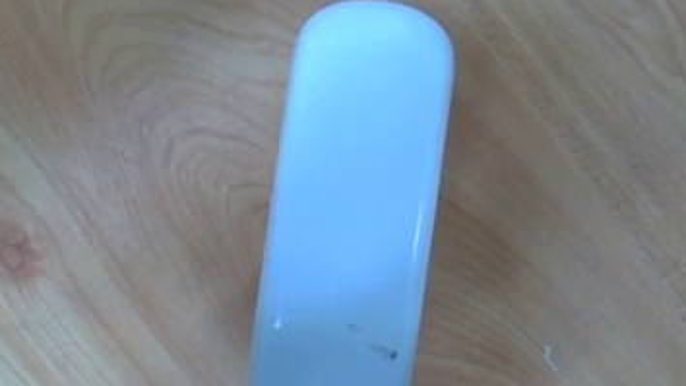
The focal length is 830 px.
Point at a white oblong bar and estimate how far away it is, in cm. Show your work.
Location: (369, 84)
Edge pixels: (261, 290), (420, 312)
Size in pixels = √((420 - 261)² + (312 - 290)²) = 161 px
True size ≈ 2.7 cm
Distance from the camera = focal length × true size / size in pixels = 830 × 2.7 / 161 = 13.9 cm
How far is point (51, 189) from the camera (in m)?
0.188
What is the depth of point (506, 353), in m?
0.191
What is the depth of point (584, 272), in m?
0.183
